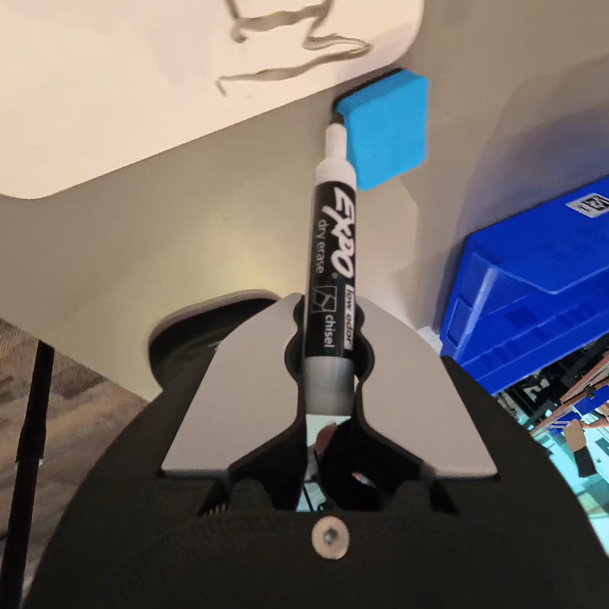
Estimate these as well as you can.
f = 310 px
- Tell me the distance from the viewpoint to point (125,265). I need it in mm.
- 205 millimetres.
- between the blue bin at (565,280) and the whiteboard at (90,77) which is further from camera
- The blue bin.
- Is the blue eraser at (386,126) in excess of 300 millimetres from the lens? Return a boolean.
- False
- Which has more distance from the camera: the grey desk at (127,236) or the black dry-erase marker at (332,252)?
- The grey desk.
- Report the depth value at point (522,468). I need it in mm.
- 59 millimetres.
